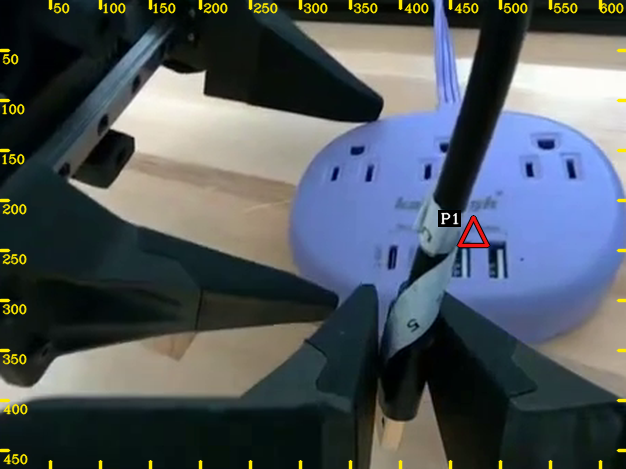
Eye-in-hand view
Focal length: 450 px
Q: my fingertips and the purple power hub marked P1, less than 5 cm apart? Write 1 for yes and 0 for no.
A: 1
